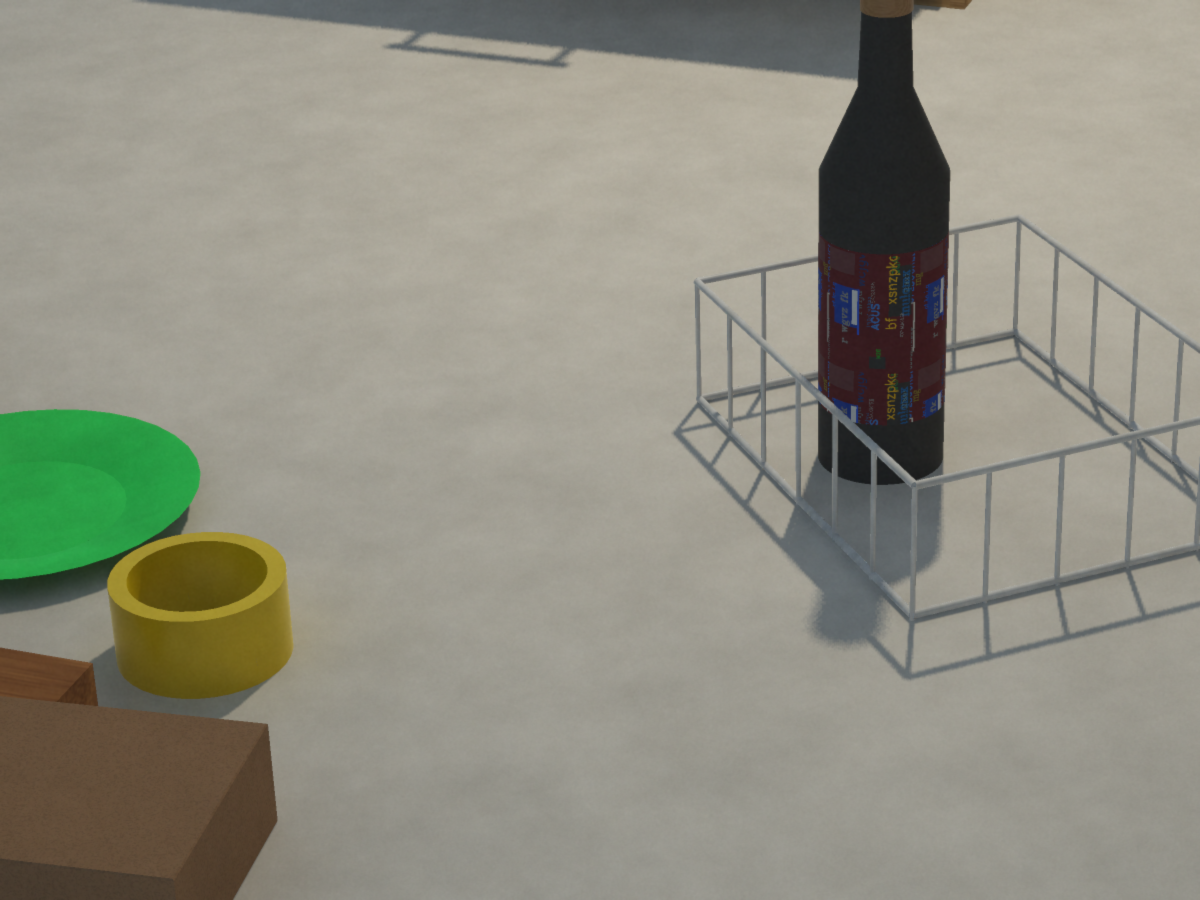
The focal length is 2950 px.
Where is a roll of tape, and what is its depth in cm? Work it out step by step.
Location: (205, 638)
Endpoints: (112, 624), (289, 606)
Apparent size = √((289 - 112)² + (624 - 606)²) = 178 px
Actual size ≈ 9.4 cm
Distance from the camera = focal length · actual size / apparent size = 2950 · 9.4 / 178 = 155.8 cm
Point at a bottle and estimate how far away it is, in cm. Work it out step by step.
Location: (883, 264)
Endpoints: (818, 237), (948, 240)
Apparent size = √((948 - 818)² + (240 - 237)²) = 130 px
Actual size ≈ 7.5 cm
Distance from the camera = focal length · actual size / apparent size = 2950 · 7.5 / 130 = 170.2 cm
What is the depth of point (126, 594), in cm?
157.8
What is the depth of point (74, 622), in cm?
164.8
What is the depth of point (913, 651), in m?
1.593
